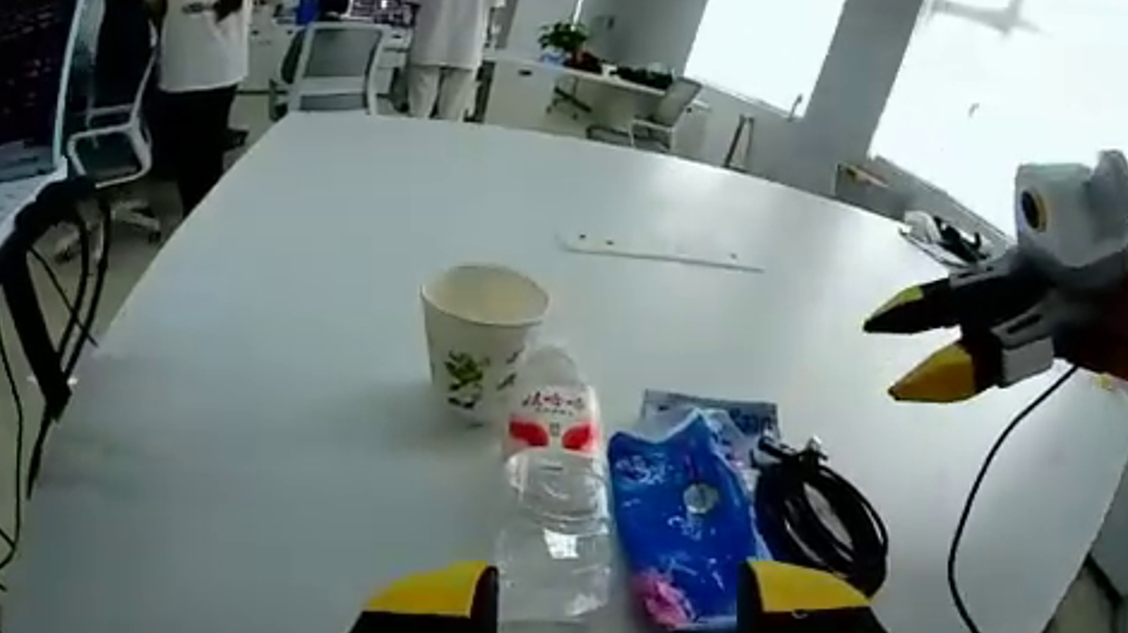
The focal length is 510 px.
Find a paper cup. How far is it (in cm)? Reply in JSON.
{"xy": [471, 351], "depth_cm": 26.7}
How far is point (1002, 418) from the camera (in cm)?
54.5
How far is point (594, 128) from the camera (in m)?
3.501
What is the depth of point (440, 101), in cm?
249.0
